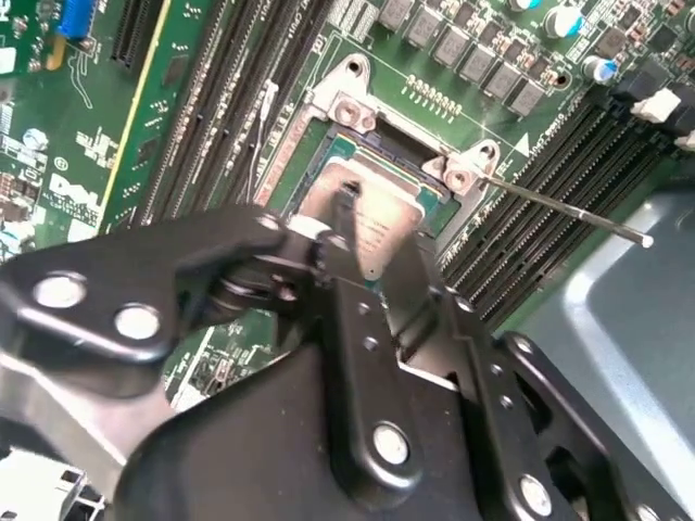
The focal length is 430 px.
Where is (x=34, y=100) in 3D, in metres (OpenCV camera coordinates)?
(-0.114, -0.058, 0.155)

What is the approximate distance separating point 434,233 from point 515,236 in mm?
31

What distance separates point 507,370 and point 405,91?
98 millimetres

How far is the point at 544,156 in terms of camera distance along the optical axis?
0.155m

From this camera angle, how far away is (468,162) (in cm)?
15.4

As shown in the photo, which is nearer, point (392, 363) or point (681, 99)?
point (392, 363)

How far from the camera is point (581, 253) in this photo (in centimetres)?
17.5

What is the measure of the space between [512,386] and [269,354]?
0.448 feet

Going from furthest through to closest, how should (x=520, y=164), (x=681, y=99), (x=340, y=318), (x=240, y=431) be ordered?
(x=520, y=164), (x=681, y=99), (x=340, y=318), (x=240, y=431)

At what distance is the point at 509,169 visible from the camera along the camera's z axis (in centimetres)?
15.9

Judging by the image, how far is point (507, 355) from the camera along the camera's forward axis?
11.1 centimetres

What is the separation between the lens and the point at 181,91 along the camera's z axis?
14.7 cm

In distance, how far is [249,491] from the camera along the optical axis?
0.054m

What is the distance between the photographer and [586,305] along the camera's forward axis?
0.171 metres

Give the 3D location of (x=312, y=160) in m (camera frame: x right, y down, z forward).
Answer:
(-0.013, -0.037, 0.160)

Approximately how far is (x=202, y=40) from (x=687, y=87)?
0.515 feet

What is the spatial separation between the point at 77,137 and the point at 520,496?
0.181 metres

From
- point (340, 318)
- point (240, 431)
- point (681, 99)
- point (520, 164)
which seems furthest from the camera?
point (520, 164)

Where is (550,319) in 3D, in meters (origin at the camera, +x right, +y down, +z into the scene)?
(0.086, 0.026, 0.180)

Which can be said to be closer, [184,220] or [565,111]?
[184,220]

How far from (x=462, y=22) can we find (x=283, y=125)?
0.222 feet

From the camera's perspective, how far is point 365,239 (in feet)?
0.551
